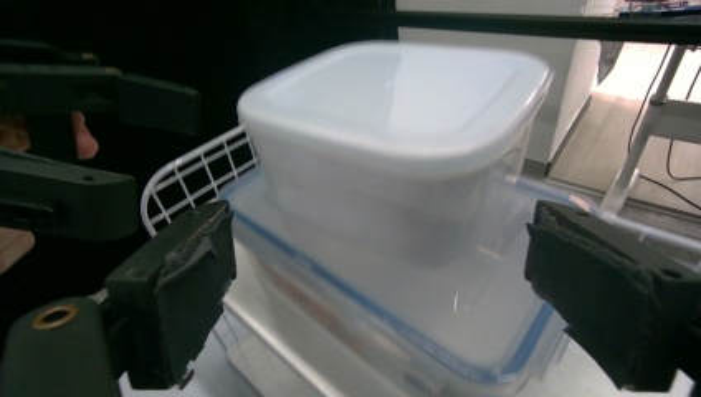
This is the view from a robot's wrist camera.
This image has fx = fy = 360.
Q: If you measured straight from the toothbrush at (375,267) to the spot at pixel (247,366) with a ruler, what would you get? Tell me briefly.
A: I don't see any toothbrush in this image.
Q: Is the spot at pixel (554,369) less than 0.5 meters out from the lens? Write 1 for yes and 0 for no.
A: 1
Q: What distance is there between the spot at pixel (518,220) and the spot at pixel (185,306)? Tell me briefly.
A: 0.159 meters
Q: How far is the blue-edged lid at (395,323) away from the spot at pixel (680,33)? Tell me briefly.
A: Straight line: 0.887 meters.
